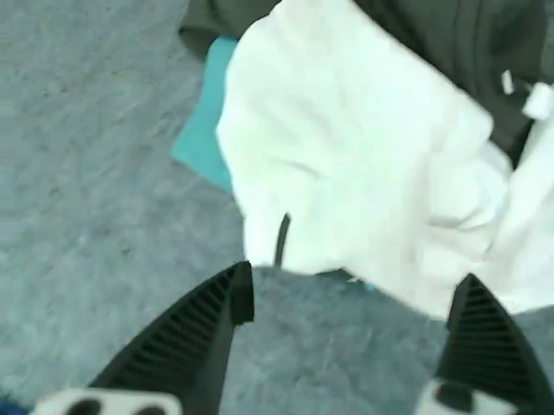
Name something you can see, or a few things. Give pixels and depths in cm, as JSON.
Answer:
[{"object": "teal shirt", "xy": [203, 139], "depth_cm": 25.8}, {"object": "white shirt", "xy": [346, 156], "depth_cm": 21.0}, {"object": "dark shirt", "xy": [450, 44], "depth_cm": 22.1}]

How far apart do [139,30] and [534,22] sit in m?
0.24

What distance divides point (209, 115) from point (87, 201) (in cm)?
10.1

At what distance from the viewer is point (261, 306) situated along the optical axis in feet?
0.81

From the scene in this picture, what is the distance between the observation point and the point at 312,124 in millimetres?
213

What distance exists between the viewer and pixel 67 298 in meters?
0.26

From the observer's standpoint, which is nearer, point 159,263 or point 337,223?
point 337,223

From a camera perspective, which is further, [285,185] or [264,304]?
[264,304]

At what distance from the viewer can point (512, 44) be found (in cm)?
22.0

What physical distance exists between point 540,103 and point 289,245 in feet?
0.51

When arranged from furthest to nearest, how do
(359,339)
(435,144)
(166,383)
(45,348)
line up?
(45,348)
(359,339)
(435,144)
(166,383)

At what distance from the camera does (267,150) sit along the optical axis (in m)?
0.22

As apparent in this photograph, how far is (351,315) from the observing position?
9.46 inches

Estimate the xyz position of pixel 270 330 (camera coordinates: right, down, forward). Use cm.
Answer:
(-0.3, 7.7, 24.6)

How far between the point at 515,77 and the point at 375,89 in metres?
0.09

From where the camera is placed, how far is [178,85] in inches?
10.31

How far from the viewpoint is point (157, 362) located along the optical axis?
0.09 meters

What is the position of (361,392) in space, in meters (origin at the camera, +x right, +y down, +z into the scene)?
(0.052, 0.111, 0.237)
